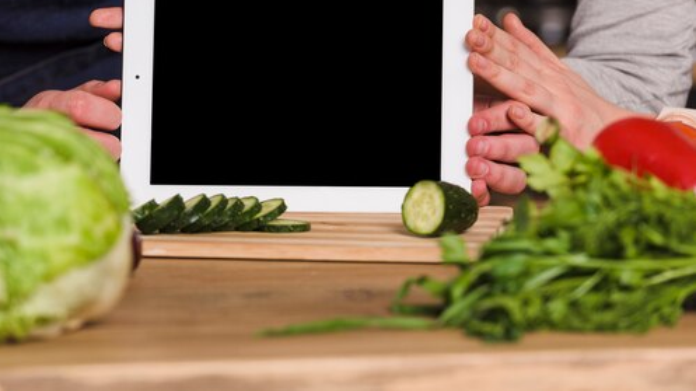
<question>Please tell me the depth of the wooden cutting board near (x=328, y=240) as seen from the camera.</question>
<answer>1.32 meters</answer>
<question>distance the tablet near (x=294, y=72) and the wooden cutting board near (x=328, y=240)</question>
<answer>0.18 meters</answer>
